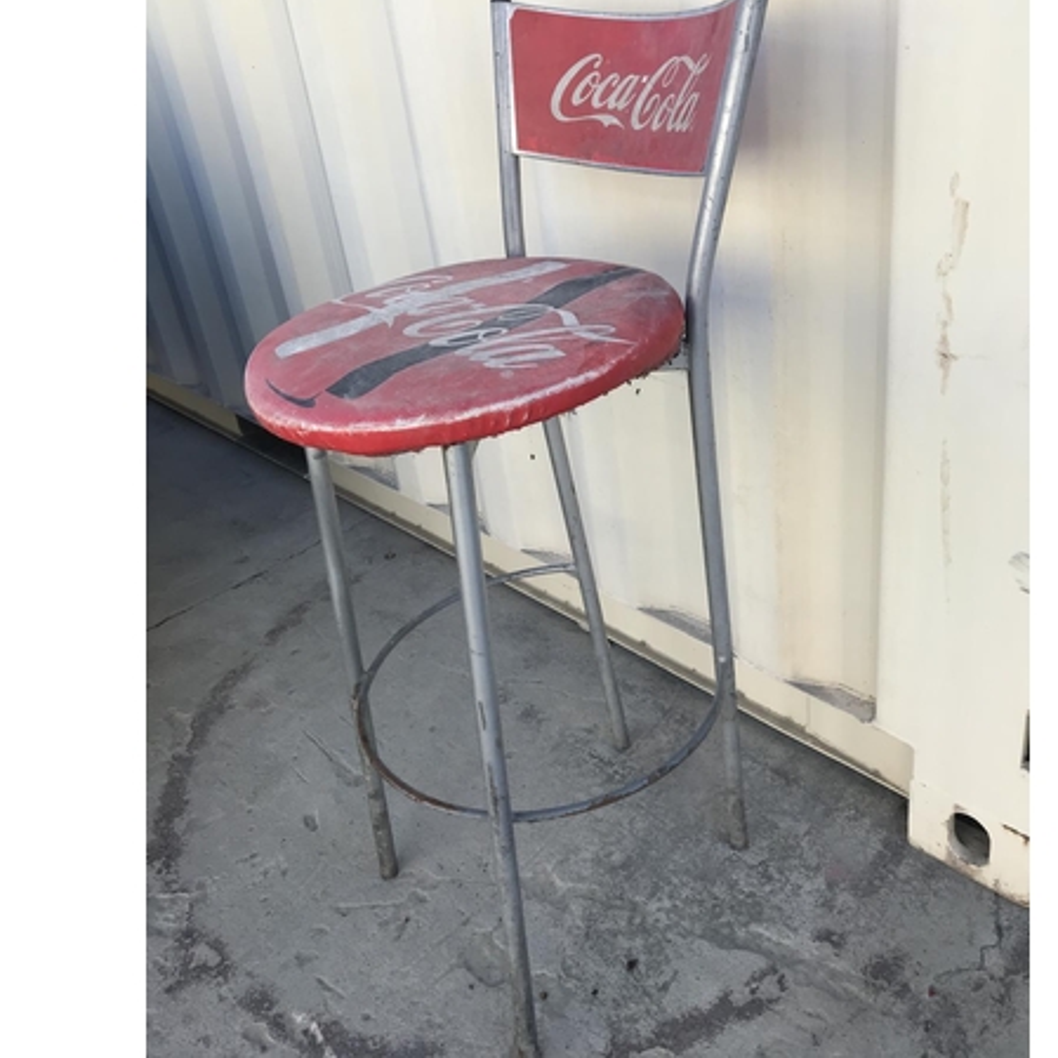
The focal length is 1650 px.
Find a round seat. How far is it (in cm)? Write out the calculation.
Pixel: (463, 352)
Edges: (246, 394), (679, 309)
Span in the image = sqrt((679 - 246)^2 + (394 - 309)^2) = 441 px
True span: about 38.9 cm
Distance = focal length * true span / span in the image = 1650 * 38.9 / 441 = 145.5 cm
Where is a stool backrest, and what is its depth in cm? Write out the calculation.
Pixel: (627, 102)
Edges: (496, 93), (741, 107)
Span in the image = sqrt((741 - 496)^2 + (107 - 93)^2) = 245 px
True span: about 23.7 cm
Distance = focal length * true span / span in the image = 1650 * 23.7 / 245 = 159.6 cm
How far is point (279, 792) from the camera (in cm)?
206.2
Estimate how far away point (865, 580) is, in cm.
180.2
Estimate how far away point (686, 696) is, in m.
2.142
